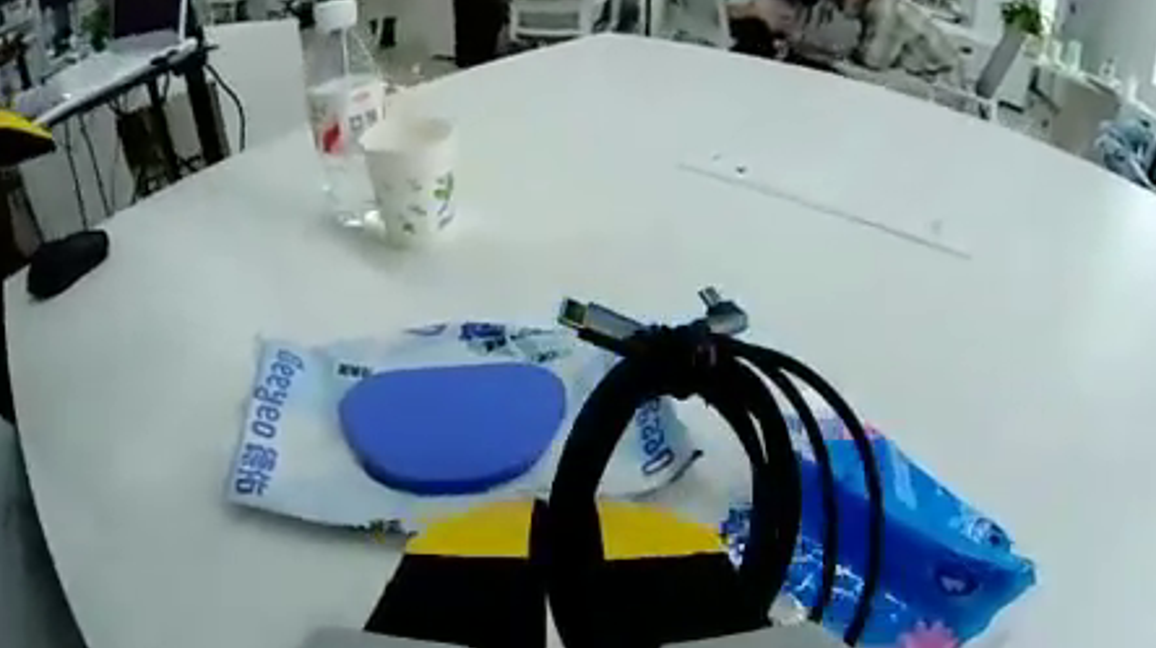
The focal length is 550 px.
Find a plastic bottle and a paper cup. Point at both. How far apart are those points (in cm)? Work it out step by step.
Plastic bottle: at (339, 71), depth ~ 36.7 cm
Paper cup: at (410, 149), depth ~ 35.3 cm
Gap in the image plane ~ 9.1 cm
Depth gap = 36.7 - 35.3 = 1.4 cm
Straight-line distance = sqrt(gap in the image plane**2 + depth gap**2) = sqrt(9.1**2 + 1.4**2) = 9.2 cm
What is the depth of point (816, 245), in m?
0.399
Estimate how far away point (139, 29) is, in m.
0.581
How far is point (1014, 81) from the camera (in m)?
3.236
